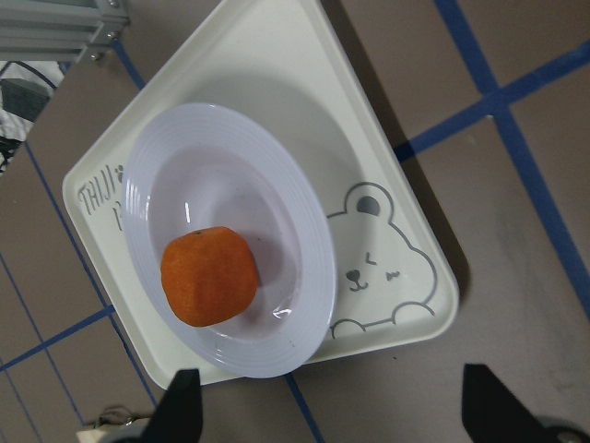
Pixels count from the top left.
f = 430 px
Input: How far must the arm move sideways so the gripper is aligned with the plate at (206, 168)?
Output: 82 mm left
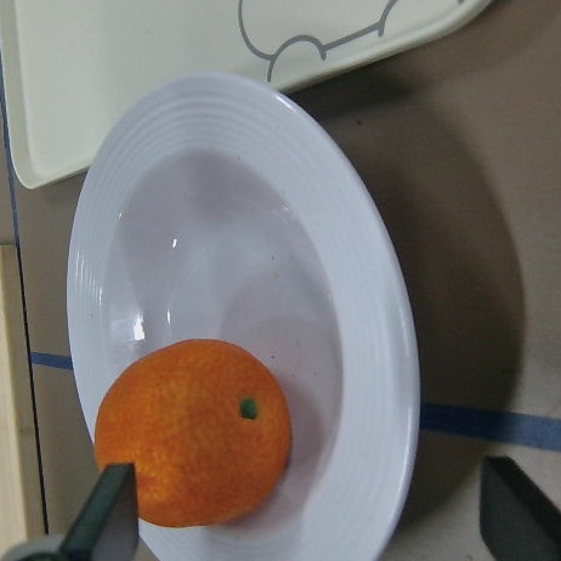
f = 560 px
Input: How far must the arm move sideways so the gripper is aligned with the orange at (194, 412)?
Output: 36 mm left
